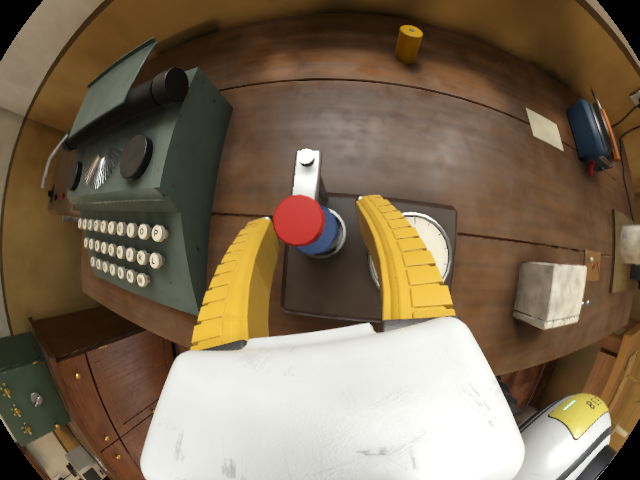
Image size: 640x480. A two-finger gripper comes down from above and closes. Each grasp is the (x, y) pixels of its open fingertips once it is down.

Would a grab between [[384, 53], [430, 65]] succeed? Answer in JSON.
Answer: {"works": false, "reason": "misses"}

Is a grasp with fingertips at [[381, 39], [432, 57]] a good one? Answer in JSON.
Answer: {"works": true}

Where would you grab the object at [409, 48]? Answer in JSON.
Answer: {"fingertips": [[390, 39], [425, 50]]}

